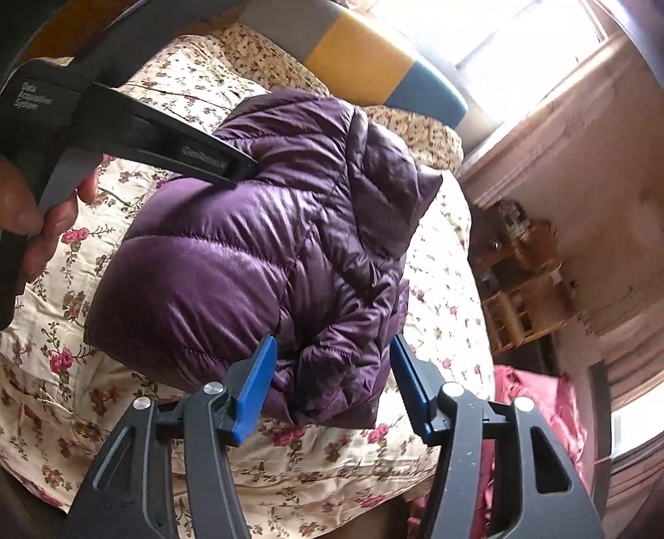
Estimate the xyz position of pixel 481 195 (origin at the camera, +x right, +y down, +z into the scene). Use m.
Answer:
(0.895, -0.487, 1.280)

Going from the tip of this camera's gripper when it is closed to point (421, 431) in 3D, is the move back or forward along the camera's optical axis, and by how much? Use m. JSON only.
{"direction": "back", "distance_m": 0.063}

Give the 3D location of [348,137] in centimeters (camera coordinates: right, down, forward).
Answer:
(1.5, -12.3, 20.0)

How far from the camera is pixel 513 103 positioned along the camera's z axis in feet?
3.321

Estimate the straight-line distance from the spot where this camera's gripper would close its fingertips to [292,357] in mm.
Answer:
35

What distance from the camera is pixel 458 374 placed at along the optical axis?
35.7 centimetres

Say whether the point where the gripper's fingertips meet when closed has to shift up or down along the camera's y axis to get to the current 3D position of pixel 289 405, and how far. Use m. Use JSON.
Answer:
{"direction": "down", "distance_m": 0.040}

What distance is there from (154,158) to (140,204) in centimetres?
19.9

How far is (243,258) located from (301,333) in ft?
0.185

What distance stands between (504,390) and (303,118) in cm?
79.9

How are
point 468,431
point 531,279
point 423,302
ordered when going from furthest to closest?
point 531,279 → point 423,302 → point 468,431

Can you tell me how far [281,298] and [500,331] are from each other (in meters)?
1.583

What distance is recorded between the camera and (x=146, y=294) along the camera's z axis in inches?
4.20

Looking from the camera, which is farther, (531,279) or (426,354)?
(531,279)

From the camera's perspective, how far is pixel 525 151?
39.57 inches

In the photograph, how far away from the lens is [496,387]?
0.573 m

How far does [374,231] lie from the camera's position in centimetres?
18.3

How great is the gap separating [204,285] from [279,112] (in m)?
0.188

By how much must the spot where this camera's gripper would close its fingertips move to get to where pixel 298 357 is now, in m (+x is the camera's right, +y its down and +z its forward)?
(-0.022, 0.012, 0.021)

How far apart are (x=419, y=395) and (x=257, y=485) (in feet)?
0.638

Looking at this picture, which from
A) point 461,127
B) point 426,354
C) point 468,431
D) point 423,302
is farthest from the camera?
point 461,127

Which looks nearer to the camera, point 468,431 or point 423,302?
point 468,431

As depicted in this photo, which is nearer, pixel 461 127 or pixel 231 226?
pixel 231 226

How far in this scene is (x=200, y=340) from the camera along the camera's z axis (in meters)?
0.116

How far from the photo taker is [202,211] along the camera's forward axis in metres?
0.132

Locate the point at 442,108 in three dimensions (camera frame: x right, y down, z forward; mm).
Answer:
(533, -815, 942)

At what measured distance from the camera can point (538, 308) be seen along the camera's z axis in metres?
1.389
